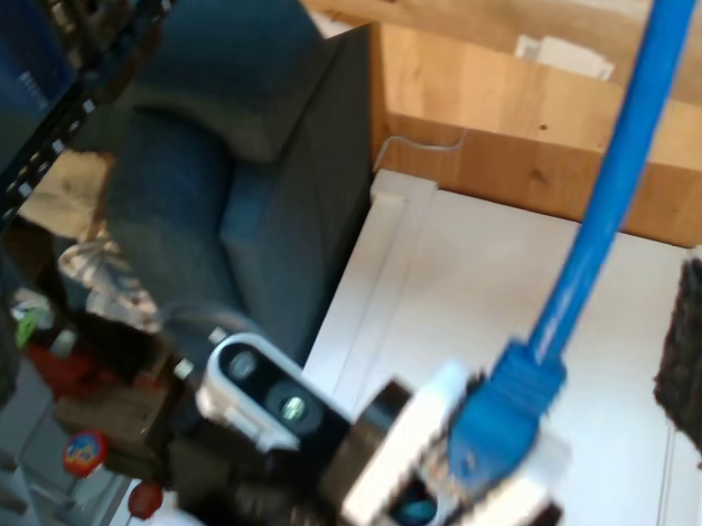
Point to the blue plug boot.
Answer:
[499,415]

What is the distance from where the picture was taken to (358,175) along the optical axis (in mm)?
1832

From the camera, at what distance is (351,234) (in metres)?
1.959

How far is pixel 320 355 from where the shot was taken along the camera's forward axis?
1.800 metres

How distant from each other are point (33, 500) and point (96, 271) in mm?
2870

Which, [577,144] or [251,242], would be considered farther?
[251,242]

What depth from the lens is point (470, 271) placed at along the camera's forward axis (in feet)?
6.342

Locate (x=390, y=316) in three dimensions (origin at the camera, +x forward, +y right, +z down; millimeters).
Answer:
(1855, 107, 145)

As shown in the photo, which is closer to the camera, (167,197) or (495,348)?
(167,197)

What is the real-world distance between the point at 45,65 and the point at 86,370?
2774 millimetres

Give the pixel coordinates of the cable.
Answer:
[618, 185]

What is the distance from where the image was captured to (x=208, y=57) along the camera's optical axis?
111.2 centimetres

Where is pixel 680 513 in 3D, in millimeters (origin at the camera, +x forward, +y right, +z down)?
(1579, 761, 579)

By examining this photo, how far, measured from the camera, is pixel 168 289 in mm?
1190

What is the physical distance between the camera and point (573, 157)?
68.43 inches

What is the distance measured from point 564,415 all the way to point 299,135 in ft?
3.290

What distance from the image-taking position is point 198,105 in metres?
1.103

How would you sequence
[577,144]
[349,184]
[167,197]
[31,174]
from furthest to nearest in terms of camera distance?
1. [349,184]
2. [167,197]
3. [577,144]
4. [31,174]

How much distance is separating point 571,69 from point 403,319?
135.2cm
